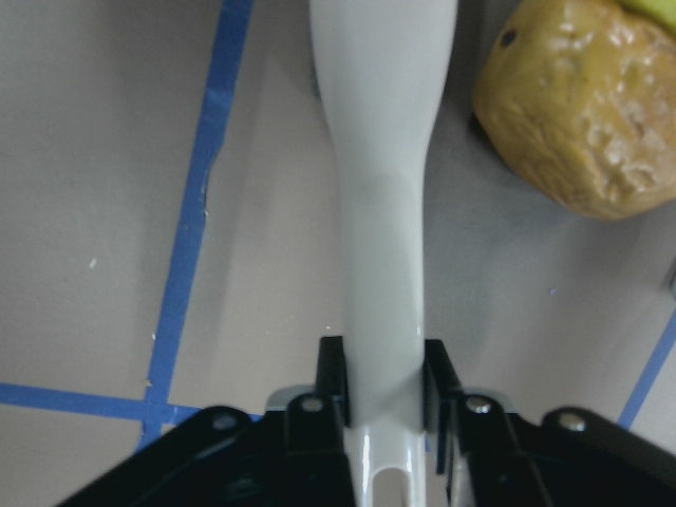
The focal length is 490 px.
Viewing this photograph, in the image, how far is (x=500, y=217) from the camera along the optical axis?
212 mm

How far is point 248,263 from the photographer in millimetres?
200

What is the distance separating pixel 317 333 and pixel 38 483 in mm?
140

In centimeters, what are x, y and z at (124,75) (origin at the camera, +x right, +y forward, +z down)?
(-7.7, 17.0, -6.1)

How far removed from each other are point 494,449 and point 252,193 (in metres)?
0.131

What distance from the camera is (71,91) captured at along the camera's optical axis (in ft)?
0.555

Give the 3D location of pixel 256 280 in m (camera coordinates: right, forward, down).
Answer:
(-0.037, 0.203, 0.012)

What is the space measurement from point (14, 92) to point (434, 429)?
0.173 metres

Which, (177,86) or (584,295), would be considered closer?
(177,86)

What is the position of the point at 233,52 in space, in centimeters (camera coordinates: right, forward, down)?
(-4.0, 17.4, -7.0)

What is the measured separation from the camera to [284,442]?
97 mm

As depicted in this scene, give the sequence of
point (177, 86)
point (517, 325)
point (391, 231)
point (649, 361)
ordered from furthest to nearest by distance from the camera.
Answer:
point (649, 361)
point (517, 325)
point (177, 86)
point (391, 231)

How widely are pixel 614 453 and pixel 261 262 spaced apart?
0.141 m

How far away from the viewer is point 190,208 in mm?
189

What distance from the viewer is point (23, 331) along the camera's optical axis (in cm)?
19.3

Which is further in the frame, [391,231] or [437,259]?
[437,259]

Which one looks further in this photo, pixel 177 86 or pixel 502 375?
pixel 502 375

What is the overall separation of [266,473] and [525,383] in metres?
0.180

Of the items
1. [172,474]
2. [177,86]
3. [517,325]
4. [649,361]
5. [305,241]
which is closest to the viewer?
[172,474]

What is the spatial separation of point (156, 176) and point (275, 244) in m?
0.051

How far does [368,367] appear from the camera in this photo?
5.47 inches

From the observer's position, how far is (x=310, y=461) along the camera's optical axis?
90 millimetres

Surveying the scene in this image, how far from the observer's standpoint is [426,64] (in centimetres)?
13.0
